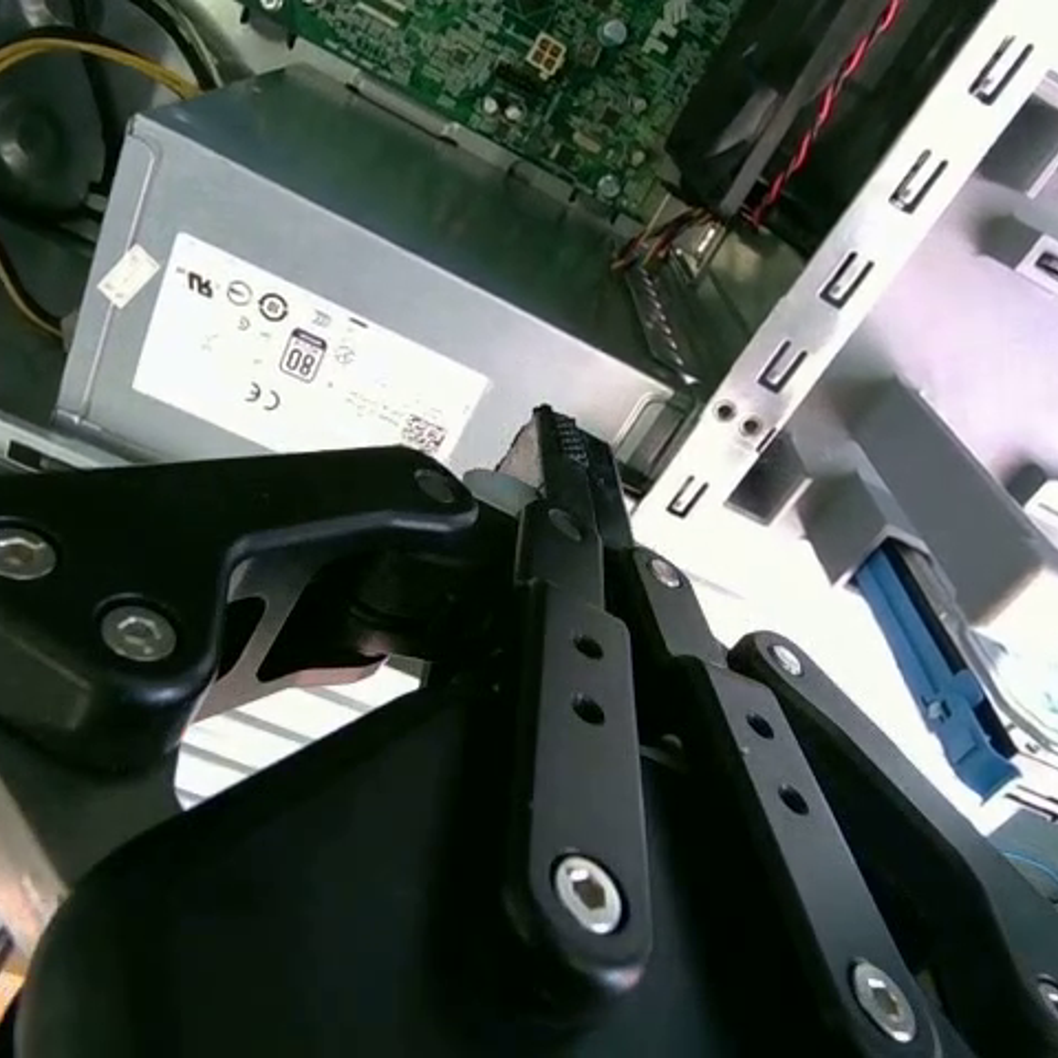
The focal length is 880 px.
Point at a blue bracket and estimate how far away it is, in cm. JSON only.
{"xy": [951, 695], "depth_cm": 29.4}
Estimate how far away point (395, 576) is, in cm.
10.8
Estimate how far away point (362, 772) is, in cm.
7.5
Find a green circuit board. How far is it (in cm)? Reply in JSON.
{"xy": [574, 82], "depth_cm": 29.9}
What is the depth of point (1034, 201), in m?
0.321
